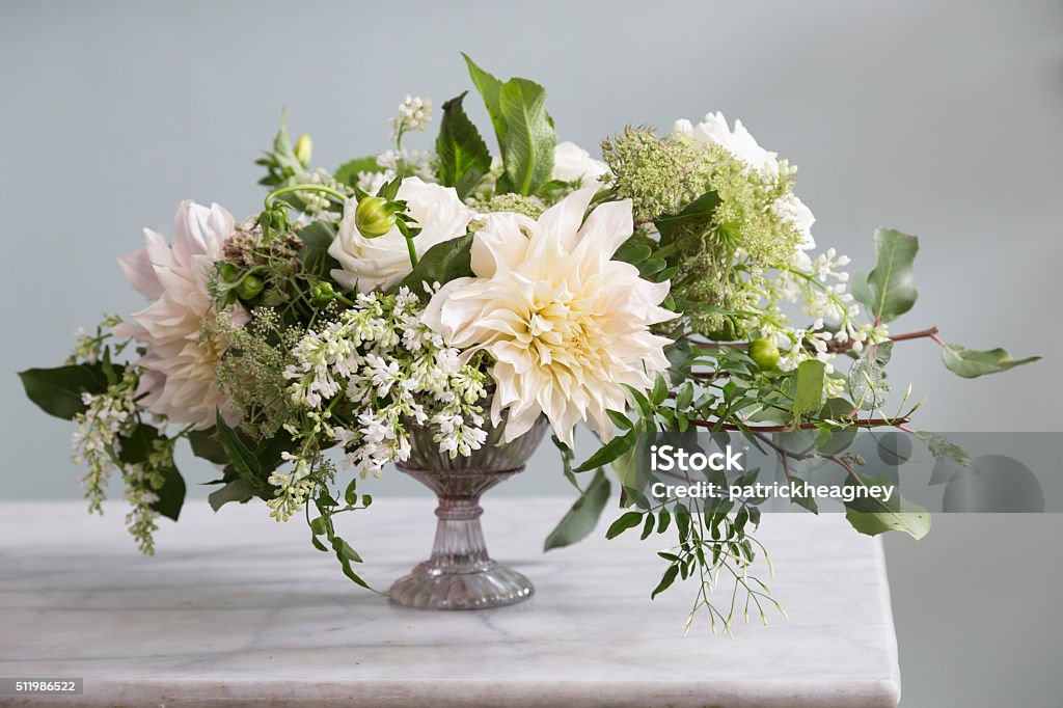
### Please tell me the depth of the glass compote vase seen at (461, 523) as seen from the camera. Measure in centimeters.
103.2 centimeters.

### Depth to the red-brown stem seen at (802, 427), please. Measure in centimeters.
89.9 centimeters.

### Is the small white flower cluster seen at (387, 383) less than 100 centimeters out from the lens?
Yes.

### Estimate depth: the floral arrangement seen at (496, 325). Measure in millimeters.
856 millimeters.

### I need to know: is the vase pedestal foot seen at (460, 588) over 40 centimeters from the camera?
Yes.

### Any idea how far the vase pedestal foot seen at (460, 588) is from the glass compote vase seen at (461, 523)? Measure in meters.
0.042 meters.

